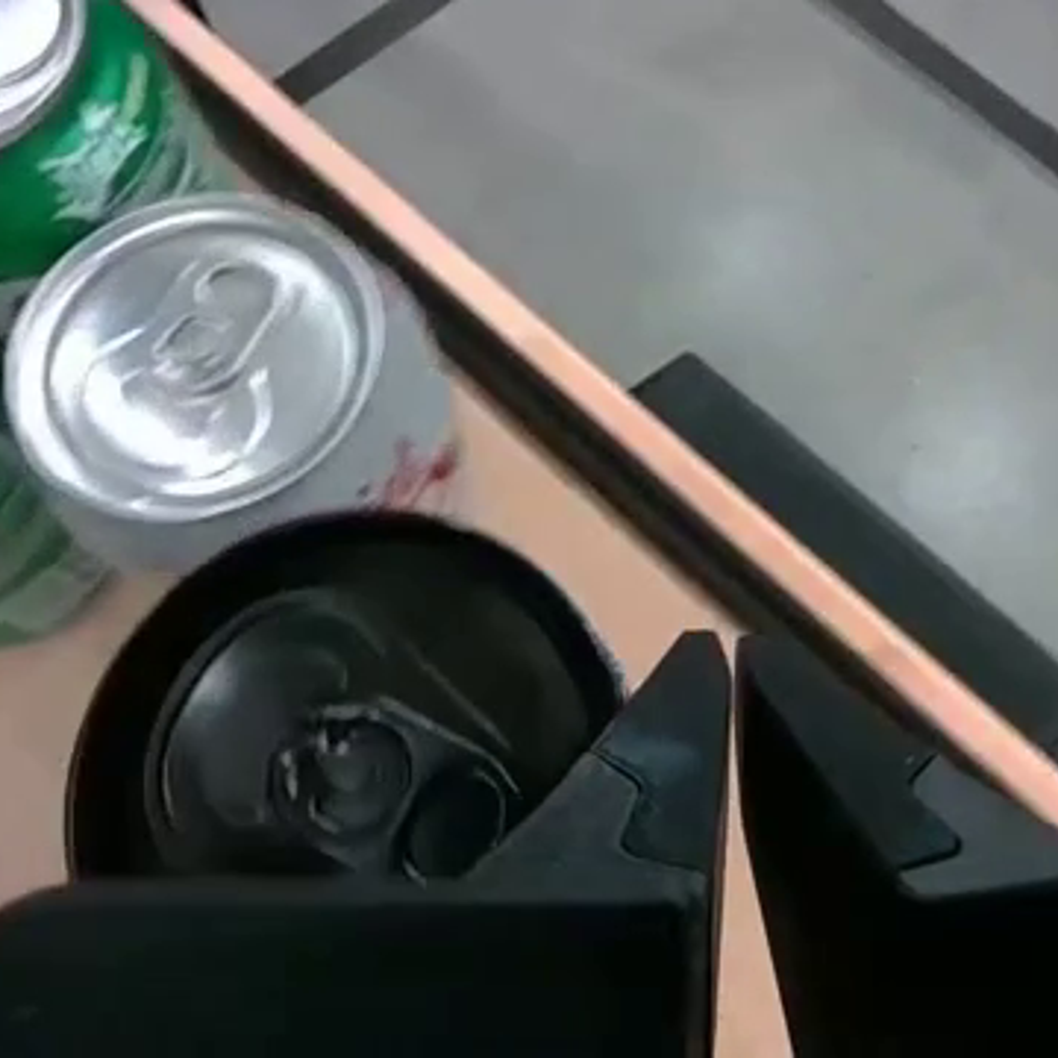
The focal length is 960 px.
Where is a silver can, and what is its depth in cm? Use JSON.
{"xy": [227, 377], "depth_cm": 14.1}
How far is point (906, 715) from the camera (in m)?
0.384
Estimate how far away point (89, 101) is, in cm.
16.2
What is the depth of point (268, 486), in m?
0.137
